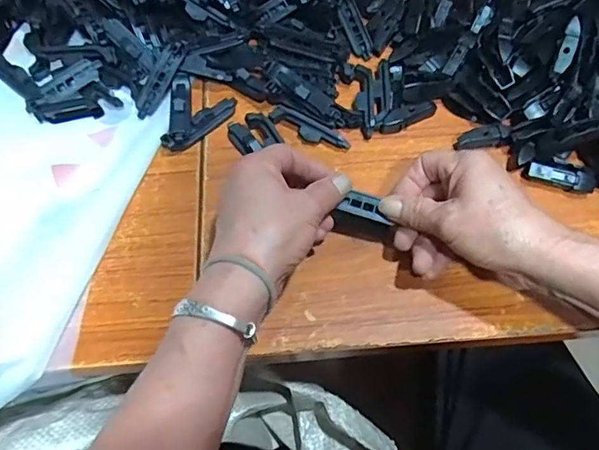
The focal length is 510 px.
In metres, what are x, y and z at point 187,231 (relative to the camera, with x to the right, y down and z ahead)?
(-0.090, 0.005, 0.414)

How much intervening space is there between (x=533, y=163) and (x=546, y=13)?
0.142 metres

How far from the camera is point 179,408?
25.1 cm

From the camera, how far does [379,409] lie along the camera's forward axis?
721 millimetres

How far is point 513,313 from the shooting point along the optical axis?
377mm

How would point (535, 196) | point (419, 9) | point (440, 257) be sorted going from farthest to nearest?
point (419, 9)
point (535, 196)
point (440, 257)

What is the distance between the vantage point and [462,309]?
37.8cm

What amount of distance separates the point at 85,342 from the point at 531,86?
41.3cm

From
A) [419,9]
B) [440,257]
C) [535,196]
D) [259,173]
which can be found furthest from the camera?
[419,9]

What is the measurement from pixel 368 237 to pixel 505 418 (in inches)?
8.08

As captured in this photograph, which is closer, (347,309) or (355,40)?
(347,309)

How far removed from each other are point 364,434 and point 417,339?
0.130 m

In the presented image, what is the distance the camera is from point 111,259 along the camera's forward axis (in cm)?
40.6

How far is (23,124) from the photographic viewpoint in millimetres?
452

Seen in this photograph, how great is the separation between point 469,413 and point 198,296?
0.304 m

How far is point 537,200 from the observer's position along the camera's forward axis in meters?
0.420

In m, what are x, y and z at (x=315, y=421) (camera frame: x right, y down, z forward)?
(0.015, 0.189, 0.489)

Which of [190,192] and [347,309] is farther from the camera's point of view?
[190,192]

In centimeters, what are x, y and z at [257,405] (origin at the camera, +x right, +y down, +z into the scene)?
(-3.8, 16.5, 46.7)

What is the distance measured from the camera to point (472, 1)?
1.566ft

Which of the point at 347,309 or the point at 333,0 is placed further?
the point at 333,0

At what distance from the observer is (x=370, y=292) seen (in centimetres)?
38.5

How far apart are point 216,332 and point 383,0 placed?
1.194ft
